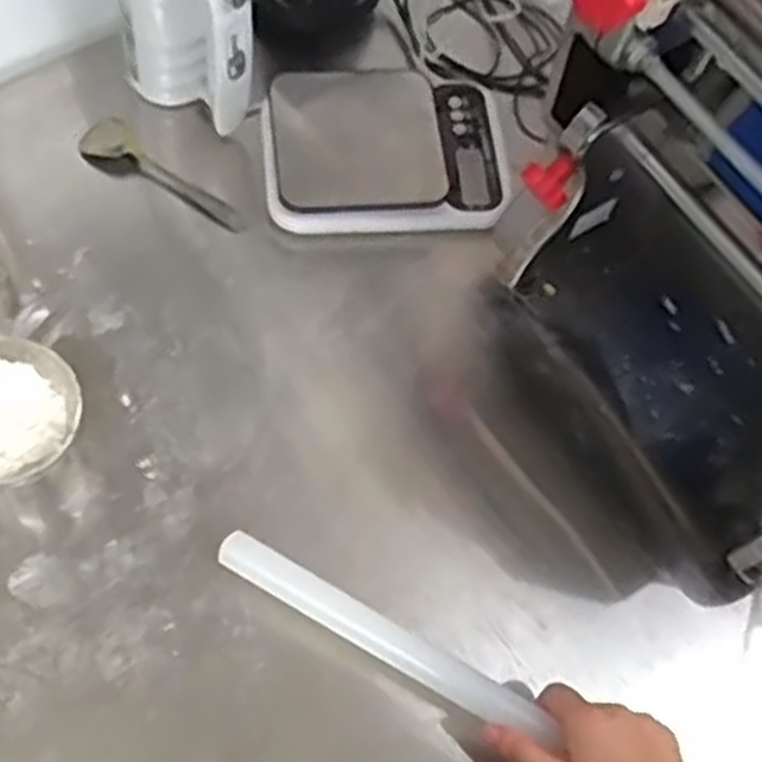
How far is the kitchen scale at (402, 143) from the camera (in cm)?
76.5
